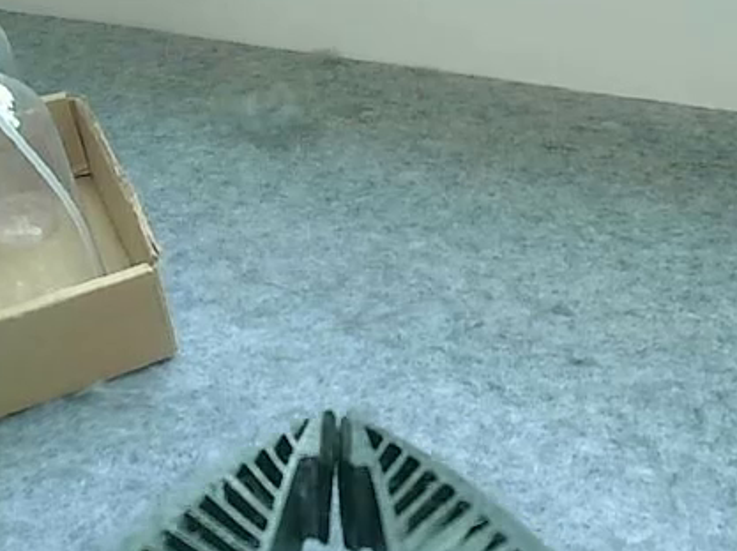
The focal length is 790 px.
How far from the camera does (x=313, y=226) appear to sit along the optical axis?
1.125 ft

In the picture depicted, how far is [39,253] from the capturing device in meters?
0.333

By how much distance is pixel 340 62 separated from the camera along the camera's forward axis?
1.553ft

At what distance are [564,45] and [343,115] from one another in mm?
123

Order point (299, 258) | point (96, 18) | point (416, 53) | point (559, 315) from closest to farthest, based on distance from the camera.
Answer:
point (559, 315)
point (299, 258)
point (416, 53)
point (96, 18)

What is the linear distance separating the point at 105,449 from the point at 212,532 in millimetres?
168

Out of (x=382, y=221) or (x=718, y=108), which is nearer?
(x=382, y=221)

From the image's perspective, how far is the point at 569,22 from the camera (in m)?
0.414

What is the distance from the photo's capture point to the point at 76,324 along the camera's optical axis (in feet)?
0.834

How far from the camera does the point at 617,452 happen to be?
0.241 metres

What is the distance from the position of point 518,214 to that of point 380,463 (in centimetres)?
24.0

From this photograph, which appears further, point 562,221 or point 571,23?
point 571,23

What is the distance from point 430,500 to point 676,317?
0.209m

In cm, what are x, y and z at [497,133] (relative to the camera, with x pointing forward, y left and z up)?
(39.9, -6.5, 7.2)

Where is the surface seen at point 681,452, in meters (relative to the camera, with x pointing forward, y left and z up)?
(0.240, -0.095, -0.054)

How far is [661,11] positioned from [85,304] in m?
0.307

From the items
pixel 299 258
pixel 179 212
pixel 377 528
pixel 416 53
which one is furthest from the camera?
pixel 416 53

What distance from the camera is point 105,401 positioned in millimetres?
269

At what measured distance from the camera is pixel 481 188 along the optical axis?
36.1cm

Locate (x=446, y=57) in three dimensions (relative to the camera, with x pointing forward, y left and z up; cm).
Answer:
(45.4, -4.4, 12.5)

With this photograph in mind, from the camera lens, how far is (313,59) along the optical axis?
48.0 centimetres

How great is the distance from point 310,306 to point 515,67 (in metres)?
0.215

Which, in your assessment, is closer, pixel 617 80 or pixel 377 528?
pixel 377 528
